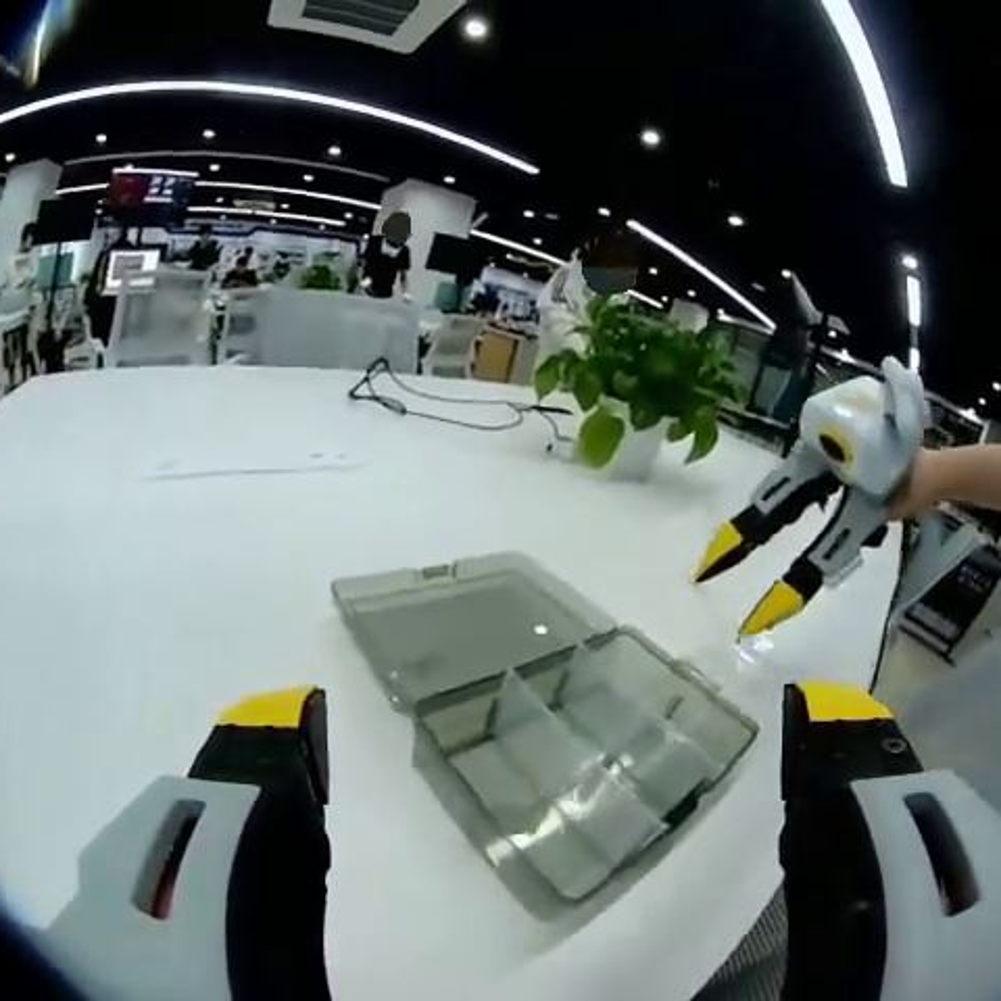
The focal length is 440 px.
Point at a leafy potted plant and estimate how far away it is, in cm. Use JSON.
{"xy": [649, 380], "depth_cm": 64.7}
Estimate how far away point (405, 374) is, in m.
1.101
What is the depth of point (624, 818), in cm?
18.8
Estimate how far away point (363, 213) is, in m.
4.587
